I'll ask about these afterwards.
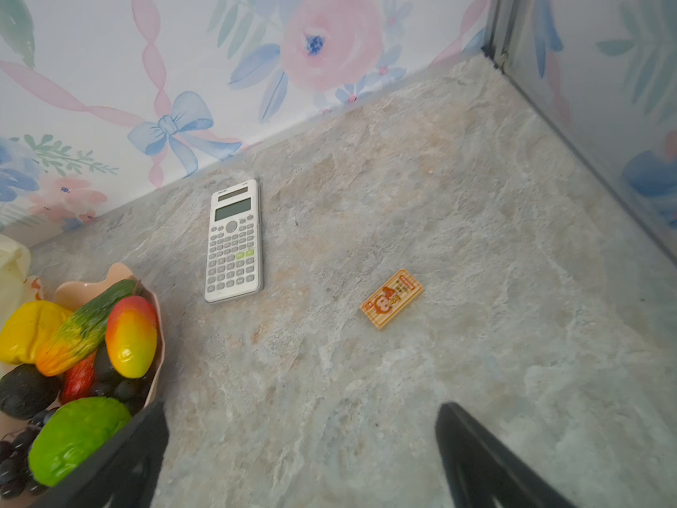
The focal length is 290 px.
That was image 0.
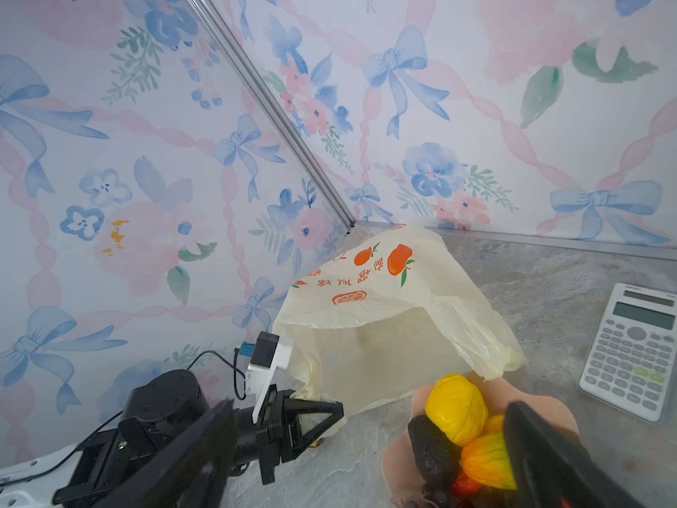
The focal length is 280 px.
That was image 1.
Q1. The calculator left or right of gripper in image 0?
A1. Left.

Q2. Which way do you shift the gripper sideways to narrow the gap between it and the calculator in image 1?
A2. Right.

